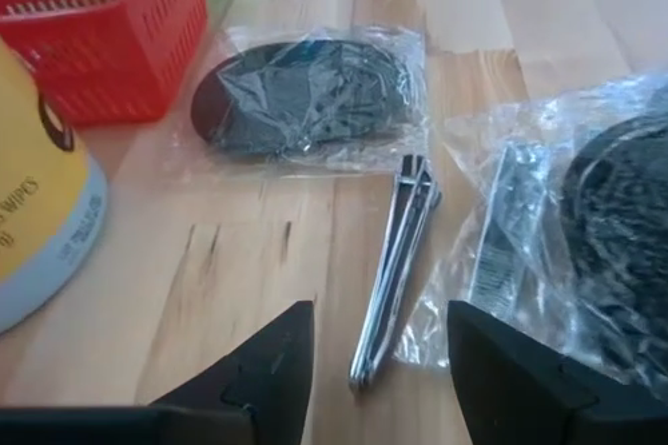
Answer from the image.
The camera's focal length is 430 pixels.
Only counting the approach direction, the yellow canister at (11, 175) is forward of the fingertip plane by 3.1 cm.
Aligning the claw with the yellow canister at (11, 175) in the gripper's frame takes 11.1 cm to the left and 3.1 cm up.
